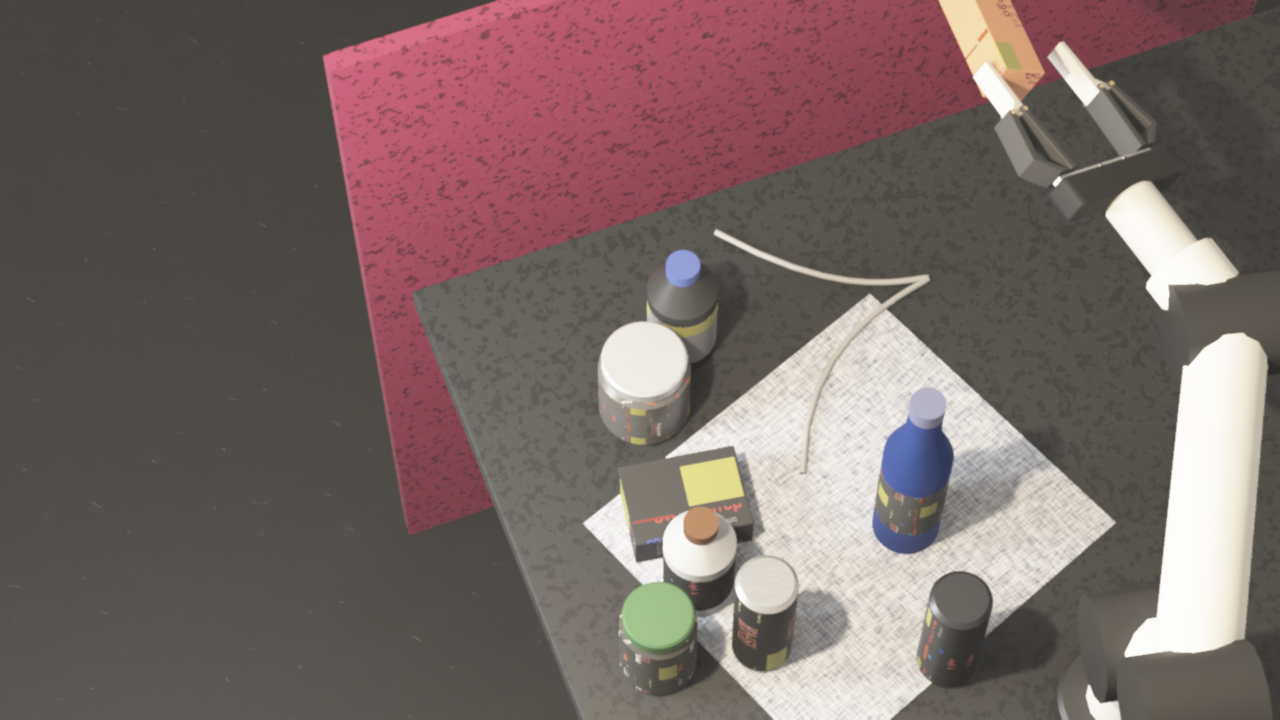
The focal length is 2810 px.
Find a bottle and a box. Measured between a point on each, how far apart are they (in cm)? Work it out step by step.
Bottle: pixel (685, 303), depth ~ 248.8 cm
Box: pixel (681, 493), depth ~ 247.9 cm
Offset across the image ~ 16.8 cm
Depth offset = 248.8 - 247.9 = 0.9 cm
Total distance = sqrt(offset across the image**2 + depth offset**2) = sqrt(16.8**2 + 0.9**2) = 16.8 cm
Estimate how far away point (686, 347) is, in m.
2.540
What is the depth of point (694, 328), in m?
2.513
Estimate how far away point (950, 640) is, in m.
2.339
